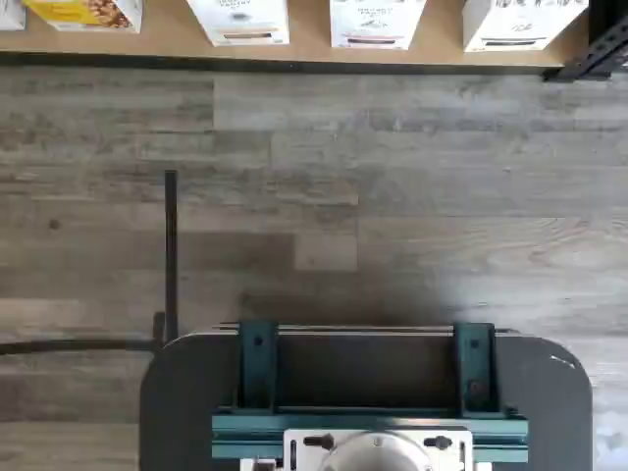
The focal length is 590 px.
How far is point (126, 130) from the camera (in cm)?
100.3
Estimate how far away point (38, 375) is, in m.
1.00
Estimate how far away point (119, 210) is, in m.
1.00
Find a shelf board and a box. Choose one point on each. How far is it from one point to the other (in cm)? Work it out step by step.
Shelf board: pixel (171, 33), depth ≈ 92.9 cm
Box: pixel (496, 25), depth ≈ 80.3 cm
Difference in the image plane ≈ 47.1 cm
Depth difference = 92.9 - 80.3 = 12.6 cm
Total distance = √(difference in the image plane² + depth difference²) = √(47.1² + 12.6²) = 48.8 cm
